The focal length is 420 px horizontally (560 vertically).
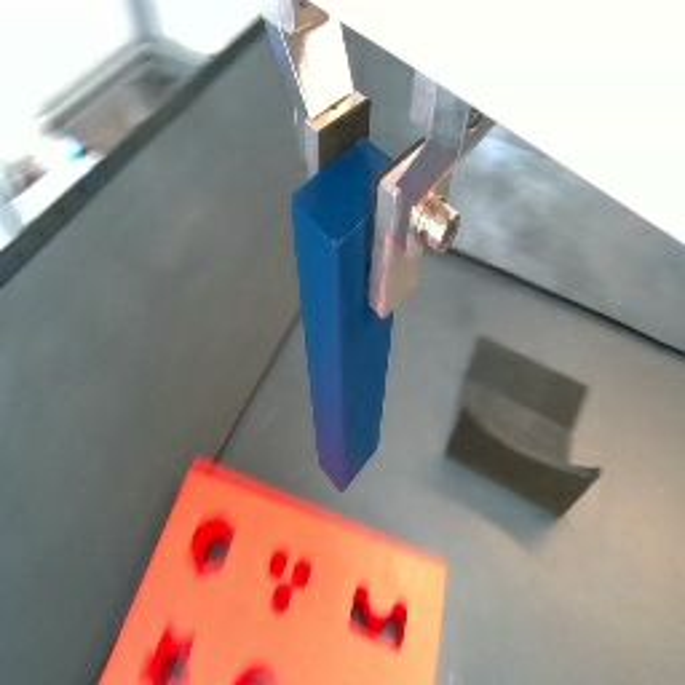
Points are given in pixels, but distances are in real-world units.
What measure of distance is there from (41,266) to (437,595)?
37.3cm

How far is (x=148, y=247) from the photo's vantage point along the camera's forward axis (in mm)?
395

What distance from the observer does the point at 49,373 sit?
33.1 cm

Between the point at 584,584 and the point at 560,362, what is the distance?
0.194 metres

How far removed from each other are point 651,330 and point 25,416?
0.658 m

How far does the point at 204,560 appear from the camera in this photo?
0.367 metres

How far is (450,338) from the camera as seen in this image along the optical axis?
20.18 inches

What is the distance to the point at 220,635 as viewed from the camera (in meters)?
0.312

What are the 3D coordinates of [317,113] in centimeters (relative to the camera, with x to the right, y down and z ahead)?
(-0.5, -5.1, 12.2)

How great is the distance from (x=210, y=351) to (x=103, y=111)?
0.534 metres

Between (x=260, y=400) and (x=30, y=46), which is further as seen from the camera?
(x=30, y=46)

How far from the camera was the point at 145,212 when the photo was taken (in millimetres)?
396

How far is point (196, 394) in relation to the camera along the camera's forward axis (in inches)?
16.41

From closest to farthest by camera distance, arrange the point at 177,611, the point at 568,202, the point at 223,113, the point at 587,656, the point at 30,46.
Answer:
1. the point at 177,611
2. the point at 587,656
3. the point at 223,113
4. the point at 568,202
5. the point at 30,46

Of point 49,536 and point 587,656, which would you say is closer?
point 49,536

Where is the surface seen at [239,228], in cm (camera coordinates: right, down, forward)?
(-10.6, -9.7, 46.6)

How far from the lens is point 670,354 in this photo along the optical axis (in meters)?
0.505

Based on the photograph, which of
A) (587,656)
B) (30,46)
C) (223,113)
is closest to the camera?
(587,656)

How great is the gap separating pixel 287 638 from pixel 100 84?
2.710 feet

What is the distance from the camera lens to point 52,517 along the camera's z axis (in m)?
0.325

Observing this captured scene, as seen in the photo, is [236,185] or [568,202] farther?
[568,202]

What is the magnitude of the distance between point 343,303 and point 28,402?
304 millimetres

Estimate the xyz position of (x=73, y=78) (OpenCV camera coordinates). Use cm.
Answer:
(-50.0, -38.4, 79.5)
